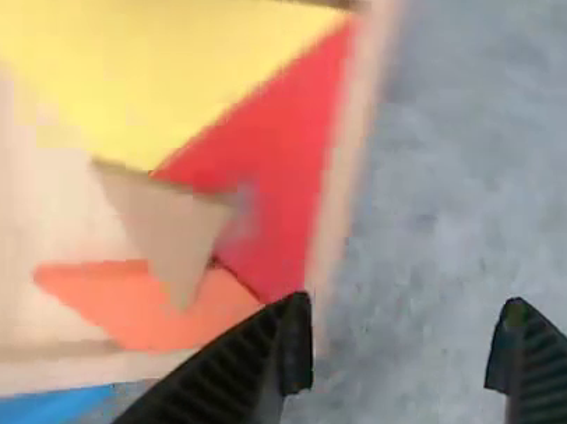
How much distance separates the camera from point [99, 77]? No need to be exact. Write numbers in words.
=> Sixteen centimetres.
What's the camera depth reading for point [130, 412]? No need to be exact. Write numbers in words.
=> Ten centimetres.
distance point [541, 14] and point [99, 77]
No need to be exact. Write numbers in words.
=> Thirteen centimetres.
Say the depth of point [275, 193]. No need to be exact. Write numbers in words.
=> Eighteen centimetres.
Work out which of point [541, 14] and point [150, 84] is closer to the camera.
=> Point [150, 84].
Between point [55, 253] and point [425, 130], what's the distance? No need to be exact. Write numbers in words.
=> Eleven centimetres.
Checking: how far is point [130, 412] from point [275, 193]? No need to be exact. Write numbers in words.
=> Ten centimetres.
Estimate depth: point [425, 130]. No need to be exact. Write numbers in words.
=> Twenty centimetres.
